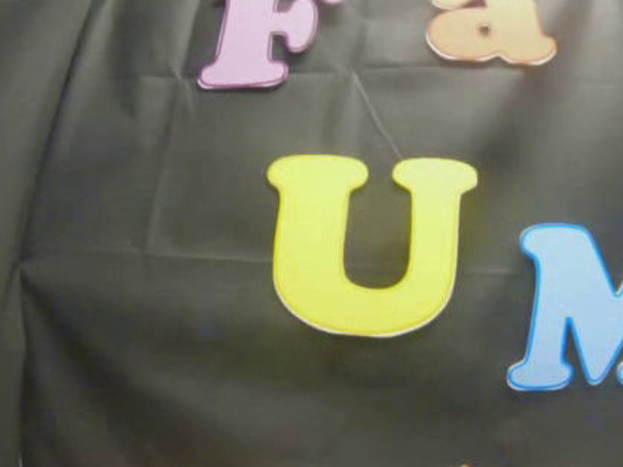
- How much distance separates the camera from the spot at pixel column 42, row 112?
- The camera is separated from the spot at pixel column 42, row 112 by 880 mm.
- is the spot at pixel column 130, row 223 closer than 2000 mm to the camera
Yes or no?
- yes
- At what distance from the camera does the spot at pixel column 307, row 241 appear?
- The z-distance from the camera to the spot at pixel column 307, row 241 is 811 mm.
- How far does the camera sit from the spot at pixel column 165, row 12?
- The depth at the spot at pixel column 165, row 12 is 975 mm.
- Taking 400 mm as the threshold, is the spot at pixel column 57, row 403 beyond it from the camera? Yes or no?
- yes
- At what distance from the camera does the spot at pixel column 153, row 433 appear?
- From the viewpoint of this photo, the spot at pixel column 153, row 433 is 790 mm away.
